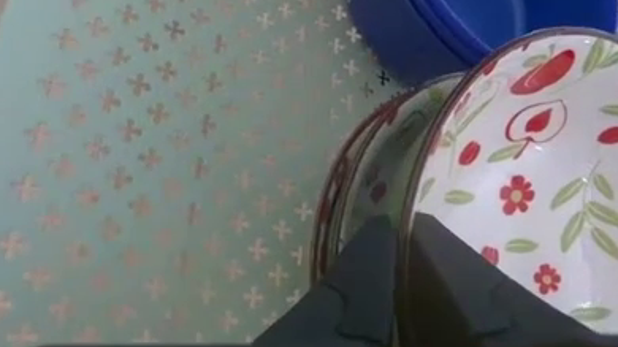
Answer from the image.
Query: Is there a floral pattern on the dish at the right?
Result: Yes, there is.
Query: Of the white floral bowl at (593, 202) and the spot at pixel (279, 68), is the latter farther from the camera? Write 1 for yes and 0 for no.
Result: 1
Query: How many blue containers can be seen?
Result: There is one blue container.
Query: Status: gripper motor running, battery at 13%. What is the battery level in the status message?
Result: The battery level is 13%.
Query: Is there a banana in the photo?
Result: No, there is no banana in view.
